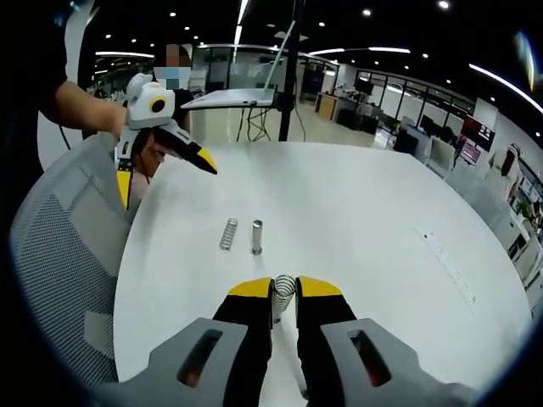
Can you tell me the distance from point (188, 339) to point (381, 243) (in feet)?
1.074

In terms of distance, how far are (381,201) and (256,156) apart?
1.173 ft

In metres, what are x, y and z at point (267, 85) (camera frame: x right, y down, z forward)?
(-0.029, -0.306, 0.407)

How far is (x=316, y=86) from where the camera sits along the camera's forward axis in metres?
4.902

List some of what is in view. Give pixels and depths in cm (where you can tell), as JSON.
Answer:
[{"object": "loose spring", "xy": [230, 233], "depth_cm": 26.5}, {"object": "grey mesh chair", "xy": [69, 255]}, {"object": "white power strip", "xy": [445, 255]}, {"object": "bare pin", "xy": [257, 237], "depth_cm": 22.6}]

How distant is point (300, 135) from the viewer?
306.6cm

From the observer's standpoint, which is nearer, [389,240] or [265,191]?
[389,240]

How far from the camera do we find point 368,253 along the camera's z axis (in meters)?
0.265

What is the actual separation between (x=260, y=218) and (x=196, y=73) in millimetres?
5700

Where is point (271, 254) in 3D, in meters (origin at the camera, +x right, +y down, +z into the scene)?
(-0.009, 0.077, 0.249)

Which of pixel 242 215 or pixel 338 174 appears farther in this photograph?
pixel 338 174

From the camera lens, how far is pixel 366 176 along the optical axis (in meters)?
0.494

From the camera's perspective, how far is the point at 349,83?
4.905 metres

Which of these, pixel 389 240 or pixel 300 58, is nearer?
pixel 389 240

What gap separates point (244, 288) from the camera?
0.088m

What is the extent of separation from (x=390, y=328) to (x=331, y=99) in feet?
16.805

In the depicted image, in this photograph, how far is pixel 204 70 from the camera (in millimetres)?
3917

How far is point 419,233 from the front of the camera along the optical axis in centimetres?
31.6
